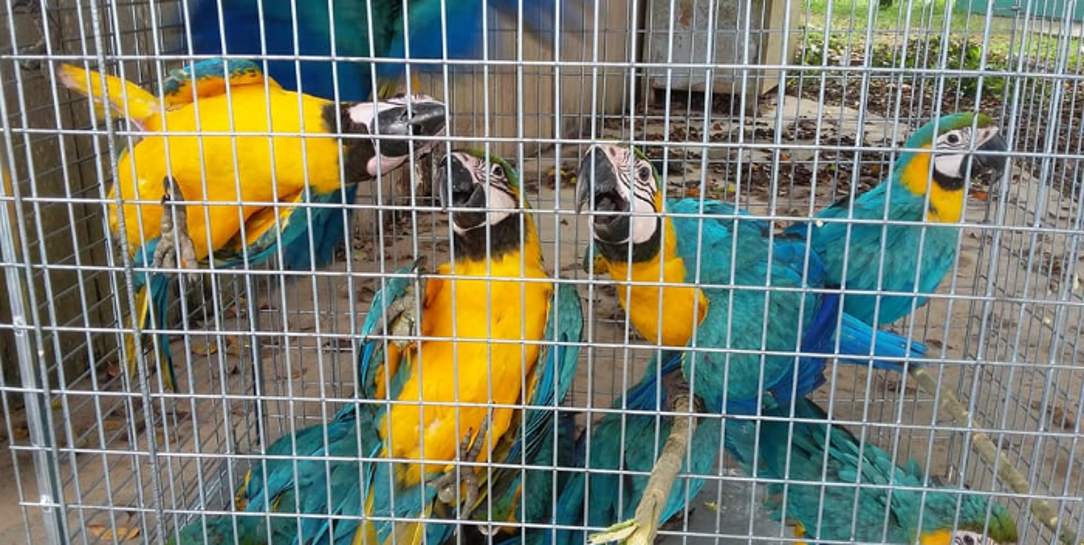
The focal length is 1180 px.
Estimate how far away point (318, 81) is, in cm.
130.0
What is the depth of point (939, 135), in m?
1.161
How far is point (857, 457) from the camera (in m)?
1.106
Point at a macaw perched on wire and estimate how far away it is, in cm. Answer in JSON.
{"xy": [240, 169], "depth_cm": 103.9}
